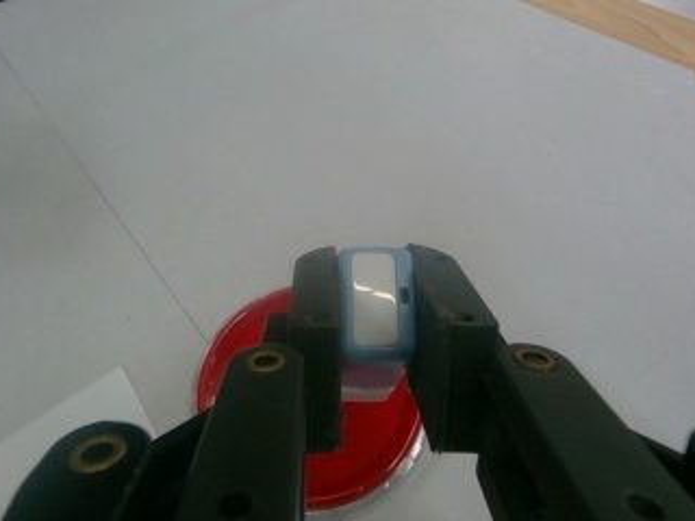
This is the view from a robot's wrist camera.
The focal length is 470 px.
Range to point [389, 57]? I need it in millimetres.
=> 290 millimetres
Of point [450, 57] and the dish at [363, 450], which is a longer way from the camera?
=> Point [450, 57]
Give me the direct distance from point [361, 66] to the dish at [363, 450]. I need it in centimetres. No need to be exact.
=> 23 centimetres
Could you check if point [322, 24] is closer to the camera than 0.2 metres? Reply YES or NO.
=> NO
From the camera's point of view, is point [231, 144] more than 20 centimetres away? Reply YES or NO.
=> YES
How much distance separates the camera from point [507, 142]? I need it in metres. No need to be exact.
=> 0.24 metres
